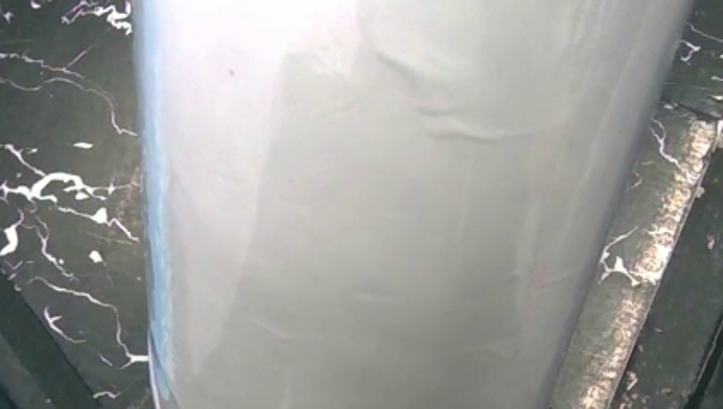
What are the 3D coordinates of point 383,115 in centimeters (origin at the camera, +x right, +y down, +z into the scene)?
(0.2, -0.8, 6.7)

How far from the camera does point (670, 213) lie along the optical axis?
1.162 ft

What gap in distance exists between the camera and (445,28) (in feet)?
0.213

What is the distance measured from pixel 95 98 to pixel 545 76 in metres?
0.364

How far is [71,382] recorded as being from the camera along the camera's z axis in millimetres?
359

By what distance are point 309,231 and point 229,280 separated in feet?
0.038

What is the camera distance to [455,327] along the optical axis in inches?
2.99

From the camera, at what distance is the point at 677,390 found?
0.339 meters

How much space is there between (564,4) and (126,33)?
37.1 centimetres

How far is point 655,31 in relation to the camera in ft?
0.236

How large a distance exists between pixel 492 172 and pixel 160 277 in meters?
0.040

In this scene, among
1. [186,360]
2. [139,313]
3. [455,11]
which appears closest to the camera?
[455,11]

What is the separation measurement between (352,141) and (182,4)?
0.021 metres

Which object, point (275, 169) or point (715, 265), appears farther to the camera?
point (715, 265)

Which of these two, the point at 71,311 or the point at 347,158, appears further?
the point at 71,311

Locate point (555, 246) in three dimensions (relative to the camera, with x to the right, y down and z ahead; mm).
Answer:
(20, 4, 77)

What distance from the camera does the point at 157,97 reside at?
0.078 meters

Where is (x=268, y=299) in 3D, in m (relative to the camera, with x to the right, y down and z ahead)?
(-0.010, 0.010, 0.076)

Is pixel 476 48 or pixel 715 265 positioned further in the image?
pixel 715 265

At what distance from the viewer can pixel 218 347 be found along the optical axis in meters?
0.081

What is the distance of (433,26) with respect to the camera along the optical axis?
0.065 m

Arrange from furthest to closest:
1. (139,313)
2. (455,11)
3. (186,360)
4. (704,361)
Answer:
(139,313) → (704,361) → (186,360) → (455,11)
